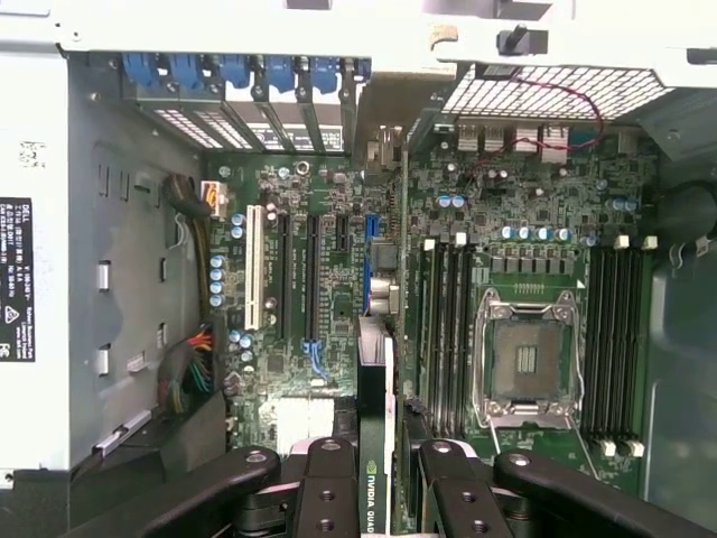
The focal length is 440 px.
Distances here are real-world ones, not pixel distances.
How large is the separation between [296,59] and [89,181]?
103 millimetres

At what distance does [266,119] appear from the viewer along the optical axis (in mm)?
236

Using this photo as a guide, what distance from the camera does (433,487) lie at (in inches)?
3.48

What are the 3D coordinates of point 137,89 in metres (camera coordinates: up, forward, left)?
(0.086, 0.203, 0.102)

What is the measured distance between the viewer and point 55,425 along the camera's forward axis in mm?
174

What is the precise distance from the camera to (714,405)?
265 millimetres

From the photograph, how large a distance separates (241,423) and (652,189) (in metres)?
0.344

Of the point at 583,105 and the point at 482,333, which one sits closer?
the point at 583,105

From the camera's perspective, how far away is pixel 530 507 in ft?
0.307

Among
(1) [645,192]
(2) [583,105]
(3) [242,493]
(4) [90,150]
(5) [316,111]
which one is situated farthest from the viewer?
(1) [645,192]

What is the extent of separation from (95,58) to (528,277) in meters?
0.286

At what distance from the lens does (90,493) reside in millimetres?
182

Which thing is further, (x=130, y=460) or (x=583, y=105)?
(x=583, y=105)

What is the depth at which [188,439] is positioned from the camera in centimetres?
23.9

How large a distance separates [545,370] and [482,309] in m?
0.065

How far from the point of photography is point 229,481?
0.089m

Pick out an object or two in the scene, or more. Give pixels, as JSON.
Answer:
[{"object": "gpu", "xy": [374, 382]}]

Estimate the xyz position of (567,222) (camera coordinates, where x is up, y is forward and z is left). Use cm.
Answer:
(3.7, 31.7, -15.2)
